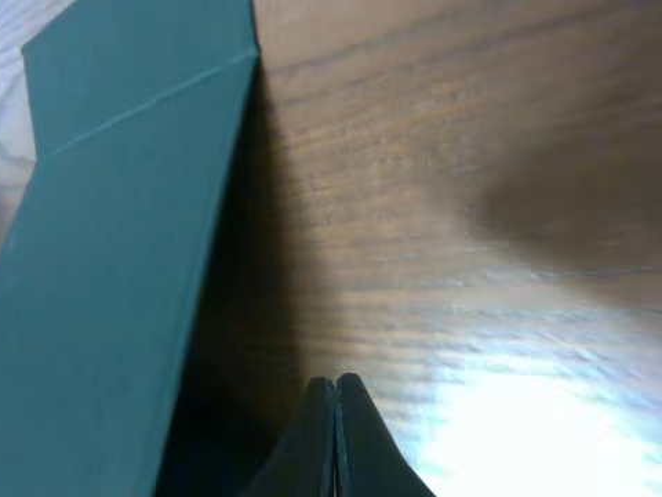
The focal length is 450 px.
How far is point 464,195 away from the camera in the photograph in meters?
0.14

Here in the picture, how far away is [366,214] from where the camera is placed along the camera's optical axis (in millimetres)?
154

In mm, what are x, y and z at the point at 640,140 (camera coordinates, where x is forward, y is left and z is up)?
(109, -76, 26)

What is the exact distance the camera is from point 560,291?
122 mm

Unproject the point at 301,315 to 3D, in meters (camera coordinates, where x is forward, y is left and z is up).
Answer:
(0.174, 0.012, -0.026)

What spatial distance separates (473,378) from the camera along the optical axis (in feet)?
0.45

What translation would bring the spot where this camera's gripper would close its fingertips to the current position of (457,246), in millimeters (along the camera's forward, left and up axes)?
(42, -39, 35)

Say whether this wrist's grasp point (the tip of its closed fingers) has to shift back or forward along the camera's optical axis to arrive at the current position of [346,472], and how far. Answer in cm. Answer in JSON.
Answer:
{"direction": "back", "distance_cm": 3.5}

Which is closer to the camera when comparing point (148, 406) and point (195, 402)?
point (148, 406)

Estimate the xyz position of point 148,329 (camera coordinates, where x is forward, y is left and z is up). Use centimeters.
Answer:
(14.7, 6.0, -2.7)

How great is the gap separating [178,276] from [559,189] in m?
0.12

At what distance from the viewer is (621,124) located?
0.11 metres

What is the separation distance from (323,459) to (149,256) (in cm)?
12.3

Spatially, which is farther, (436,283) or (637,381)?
(436,283)

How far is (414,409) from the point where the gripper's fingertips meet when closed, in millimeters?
65

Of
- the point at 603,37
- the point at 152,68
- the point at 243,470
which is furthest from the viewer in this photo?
the point at 152,68

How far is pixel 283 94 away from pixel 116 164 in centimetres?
9.6

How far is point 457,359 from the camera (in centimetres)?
14.0

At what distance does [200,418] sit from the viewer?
0.701 feet

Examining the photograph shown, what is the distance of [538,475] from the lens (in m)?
0.13

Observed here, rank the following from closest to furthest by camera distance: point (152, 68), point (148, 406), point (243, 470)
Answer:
point (148, 406), point (243, 470), point (152, 68)

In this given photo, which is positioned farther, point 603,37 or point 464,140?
point 464,140

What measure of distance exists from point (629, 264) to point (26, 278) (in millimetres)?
258

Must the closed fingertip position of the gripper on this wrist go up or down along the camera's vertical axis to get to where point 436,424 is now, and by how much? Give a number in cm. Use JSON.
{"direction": "down", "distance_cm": 2.3}

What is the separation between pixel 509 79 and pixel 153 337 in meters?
0.13

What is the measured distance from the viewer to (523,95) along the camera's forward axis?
0.402 feet
